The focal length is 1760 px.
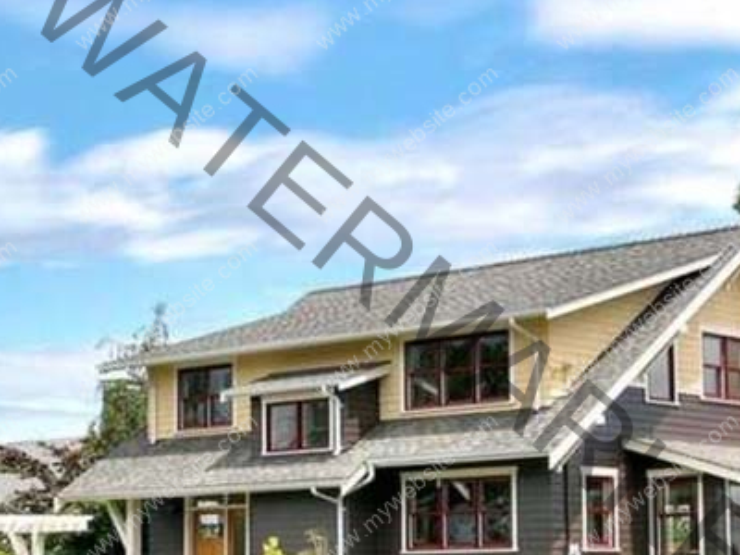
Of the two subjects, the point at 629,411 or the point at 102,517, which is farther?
the point at 102,517

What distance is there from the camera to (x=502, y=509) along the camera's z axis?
1151 inches

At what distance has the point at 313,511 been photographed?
3108 centimetres

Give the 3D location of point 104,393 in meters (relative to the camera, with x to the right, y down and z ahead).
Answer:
(-6.44, 2.81, 42.98)

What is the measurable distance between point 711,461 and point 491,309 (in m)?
4.55

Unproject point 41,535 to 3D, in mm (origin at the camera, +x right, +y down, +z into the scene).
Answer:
(-5561, 4376, 29989)

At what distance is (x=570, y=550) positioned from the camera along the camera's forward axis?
1122 inches

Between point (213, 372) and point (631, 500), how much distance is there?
9.53m

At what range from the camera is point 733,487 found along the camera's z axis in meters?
29.9

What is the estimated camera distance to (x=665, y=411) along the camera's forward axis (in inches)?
1221

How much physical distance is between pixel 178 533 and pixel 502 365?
26.1 feet

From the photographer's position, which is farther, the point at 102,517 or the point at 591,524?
the point at 102,517

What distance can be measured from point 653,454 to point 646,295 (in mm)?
3481

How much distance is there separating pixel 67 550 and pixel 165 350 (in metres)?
4.87

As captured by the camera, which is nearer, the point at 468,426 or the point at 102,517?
the point at 468,426

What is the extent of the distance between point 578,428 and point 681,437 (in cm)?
364

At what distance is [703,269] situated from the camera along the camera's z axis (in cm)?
3184

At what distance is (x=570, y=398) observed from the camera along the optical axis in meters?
29.5

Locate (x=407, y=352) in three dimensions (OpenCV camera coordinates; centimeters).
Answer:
(68, 135, 3173)

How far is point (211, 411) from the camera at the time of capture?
35.4 metres

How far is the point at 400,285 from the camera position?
3642 cm
